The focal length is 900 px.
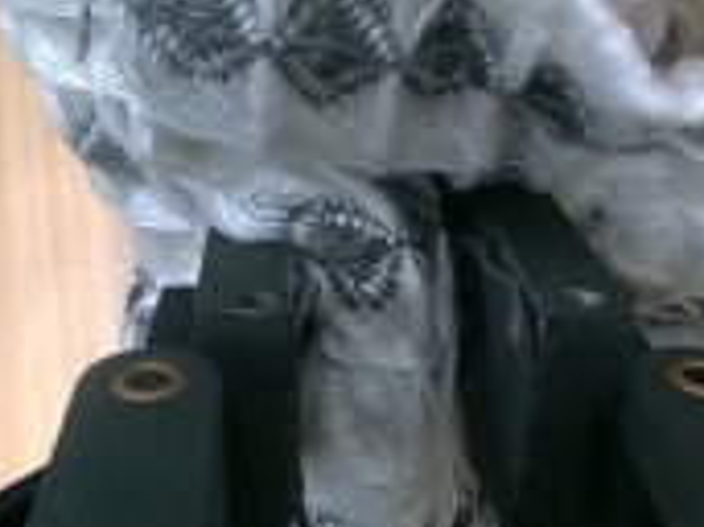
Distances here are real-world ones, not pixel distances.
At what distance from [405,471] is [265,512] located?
0.016m

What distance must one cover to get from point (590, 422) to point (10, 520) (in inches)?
1.88

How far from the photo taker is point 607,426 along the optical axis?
7.7cm

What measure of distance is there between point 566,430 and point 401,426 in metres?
0.017

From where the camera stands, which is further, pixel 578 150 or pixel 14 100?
pixel 14 100

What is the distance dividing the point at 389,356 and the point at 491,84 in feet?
0.090

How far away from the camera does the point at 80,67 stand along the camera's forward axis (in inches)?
3.44

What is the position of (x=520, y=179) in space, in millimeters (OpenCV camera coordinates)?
(17, -9, 94)

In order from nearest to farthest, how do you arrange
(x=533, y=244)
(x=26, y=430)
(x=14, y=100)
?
(x=533, y=244) → (x=26, y=430) → (x=14, y=100)

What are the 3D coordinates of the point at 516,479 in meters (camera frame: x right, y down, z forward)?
(0.014, 0.019, 0.082)

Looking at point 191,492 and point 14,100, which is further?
point 14,100

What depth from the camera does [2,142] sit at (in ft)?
0.646

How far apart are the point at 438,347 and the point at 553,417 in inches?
0.60

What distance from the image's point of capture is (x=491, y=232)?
87 mm

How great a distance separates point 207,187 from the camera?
0.090 m

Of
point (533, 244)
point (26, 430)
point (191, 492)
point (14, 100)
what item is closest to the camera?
point (191, 492)

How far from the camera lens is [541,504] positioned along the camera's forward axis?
0.082 meters

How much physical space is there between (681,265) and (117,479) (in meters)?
0.062

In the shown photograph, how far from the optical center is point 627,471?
0.072 m

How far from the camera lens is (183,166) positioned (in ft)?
0.290

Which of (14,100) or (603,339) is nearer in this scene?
(603,339)

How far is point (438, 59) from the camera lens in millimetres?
81

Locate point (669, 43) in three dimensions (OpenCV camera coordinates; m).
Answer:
(0.031, -0.022, 0.088)
